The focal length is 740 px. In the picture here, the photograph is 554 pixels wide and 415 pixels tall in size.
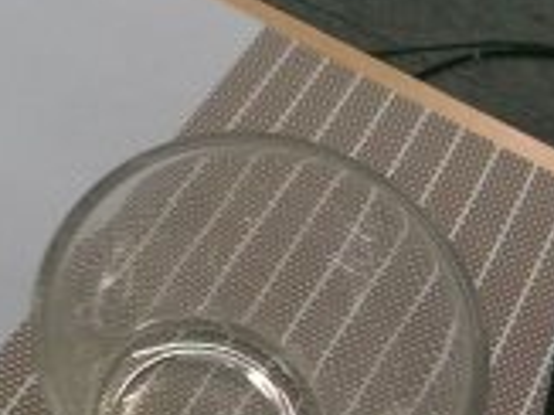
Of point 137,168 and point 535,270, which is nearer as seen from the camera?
point 137,168

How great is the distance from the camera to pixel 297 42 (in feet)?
0.944

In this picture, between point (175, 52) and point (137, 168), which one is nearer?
point (137, 168)

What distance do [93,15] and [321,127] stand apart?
9.0 cm

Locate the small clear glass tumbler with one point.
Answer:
(260, 355)

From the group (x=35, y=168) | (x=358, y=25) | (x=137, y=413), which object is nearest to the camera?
(x=137, y=413)

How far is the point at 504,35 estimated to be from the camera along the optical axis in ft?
4.225

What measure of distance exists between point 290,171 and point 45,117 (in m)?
0.117

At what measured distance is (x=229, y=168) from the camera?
14.7cm

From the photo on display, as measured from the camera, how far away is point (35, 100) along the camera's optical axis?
23.7 centimetres

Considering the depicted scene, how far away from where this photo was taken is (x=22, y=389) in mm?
186

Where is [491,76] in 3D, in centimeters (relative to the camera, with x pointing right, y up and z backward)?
(31.2, 19.4, -123.6)

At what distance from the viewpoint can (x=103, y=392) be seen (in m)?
0.190

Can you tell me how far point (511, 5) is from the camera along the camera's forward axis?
52.29 inches

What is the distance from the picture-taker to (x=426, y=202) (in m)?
0.247

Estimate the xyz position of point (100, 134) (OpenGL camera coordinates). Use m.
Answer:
(-0.057, 0.024, -0.235)

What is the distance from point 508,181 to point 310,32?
94 millimetres

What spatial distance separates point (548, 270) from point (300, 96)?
0.093 metres
